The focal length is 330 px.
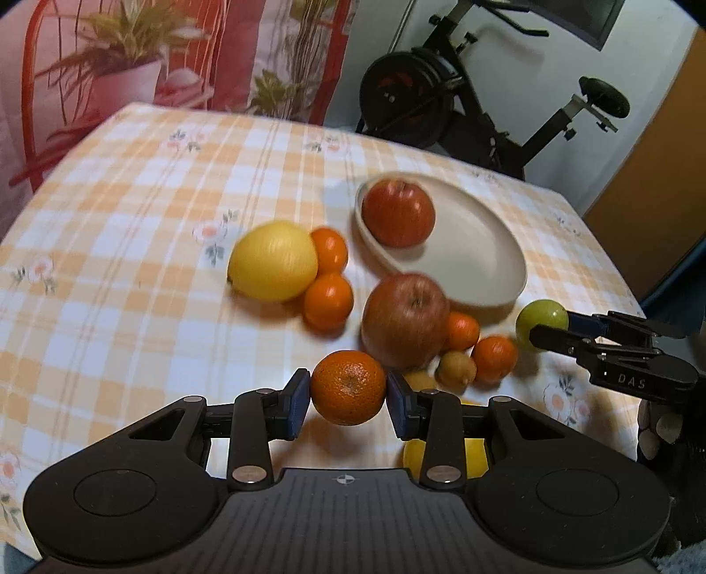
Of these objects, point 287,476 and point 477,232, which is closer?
point 287,476

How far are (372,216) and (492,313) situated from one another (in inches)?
5.83

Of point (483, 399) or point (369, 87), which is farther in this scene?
point (369, 87)

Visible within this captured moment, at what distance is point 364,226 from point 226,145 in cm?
22.5

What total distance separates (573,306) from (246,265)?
0.383 m

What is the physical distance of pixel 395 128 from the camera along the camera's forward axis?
52.95 inches

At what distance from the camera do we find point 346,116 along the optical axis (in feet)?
4.992

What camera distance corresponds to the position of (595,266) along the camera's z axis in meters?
0.440

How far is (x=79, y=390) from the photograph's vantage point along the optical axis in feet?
0.521

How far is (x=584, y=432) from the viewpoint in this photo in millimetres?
240

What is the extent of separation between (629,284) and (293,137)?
0.987 meters

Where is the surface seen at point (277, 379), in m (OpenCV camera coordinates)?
(-0.045, 0.052, 0.209)

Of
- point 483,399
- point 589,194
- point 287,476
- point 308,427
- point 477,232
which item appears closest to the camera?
point 287,476

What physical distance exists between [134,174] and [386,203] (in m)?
0.275

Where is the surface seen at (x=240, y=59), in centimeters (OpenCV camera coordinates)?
(-23.8, -54.0, 57.3)

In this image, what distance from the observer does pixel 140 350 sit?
0.191m

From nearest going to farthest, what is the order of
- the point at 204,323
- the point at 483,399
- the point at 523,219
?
the point at 204,323, the point at 483,399, the point at 523,219

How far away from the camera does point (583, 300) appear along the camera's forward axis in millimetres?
365

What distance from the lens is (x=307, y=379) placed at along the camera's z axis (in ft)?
0.466

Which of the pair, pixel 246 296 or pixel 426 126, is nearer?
pixel 246 296

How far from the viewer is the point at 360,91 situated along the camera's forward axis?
1.344 m

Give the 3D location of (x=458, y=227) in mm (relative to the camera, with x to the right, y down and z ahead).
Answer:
(132, -83, 364)
